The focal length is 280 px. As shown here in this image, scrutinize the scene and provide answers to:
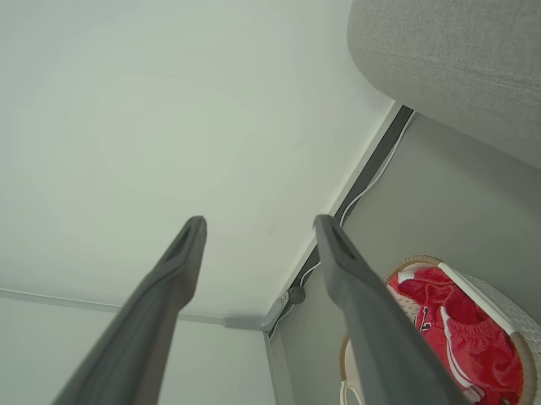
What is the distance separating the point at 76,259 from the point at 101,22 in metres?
0.575

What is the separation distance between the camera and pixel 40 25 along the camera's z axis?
43.4cm

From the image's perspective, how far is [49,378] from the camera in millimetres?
603

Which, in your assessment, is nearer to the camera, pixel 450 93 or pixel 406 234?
pixel 450 93

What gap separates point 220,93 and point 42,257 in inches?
24.69

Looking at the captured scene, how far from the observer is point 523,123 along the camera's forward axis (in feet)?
0.619

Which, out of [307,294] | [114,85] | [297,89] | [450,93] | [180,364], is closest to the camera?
[450,93]

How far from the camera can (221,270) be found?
82.8 centimetres

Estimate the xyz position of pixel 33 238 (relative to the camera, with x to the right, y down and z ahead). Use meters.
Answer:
(-0.592, 0.090, 0.646)

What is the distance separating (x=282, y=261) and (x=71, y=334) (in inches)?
24.21

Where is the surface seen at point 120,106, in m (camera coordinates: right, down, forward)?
(-0.299, -0.194, 0.534)

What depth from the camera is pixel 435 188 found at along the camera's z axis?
21.95 inches

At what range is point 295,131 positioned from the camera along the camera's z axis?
63.9cm

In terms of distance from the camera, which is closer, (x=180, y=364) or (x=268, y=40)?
(x=268, y=40)

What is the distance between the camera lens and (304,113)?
2.037ft

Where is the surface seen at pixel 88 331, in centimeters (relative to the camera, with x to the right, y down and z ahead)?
(-50.0, 35.5, 72.4)

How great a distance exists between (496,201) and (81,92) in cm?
74.9

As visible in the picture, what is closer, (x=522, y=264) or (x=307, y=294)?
(x=522, y=264)

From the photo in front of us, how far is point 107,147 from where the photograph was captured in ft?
1.874

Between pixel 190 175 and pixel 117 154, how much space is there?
164 mm

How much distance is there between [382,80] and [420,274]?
27.1cm

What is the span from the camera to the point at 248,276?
0.859m

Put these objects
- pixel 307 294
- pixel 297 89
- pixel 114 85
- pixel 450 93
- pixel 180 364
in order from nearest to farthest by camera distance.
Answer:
pixel 450 93 < pixel 114 85 < pixel 297 89 < pixel 180 364 < pixel 307 294
